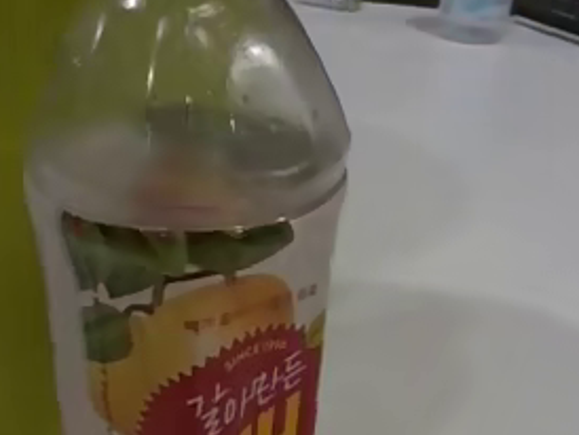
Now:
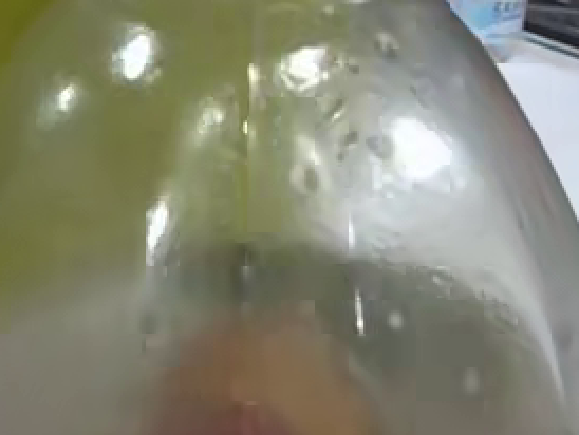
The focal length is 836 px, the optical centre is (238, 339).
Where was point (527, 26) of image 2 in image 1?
[516, 10]
